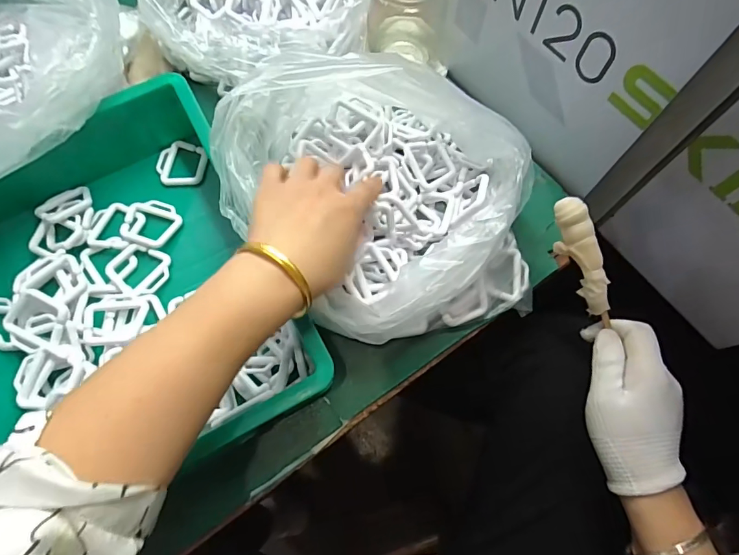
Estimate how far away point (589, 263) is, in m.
0.339
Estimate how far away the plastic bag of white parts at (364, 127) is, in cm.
37.5
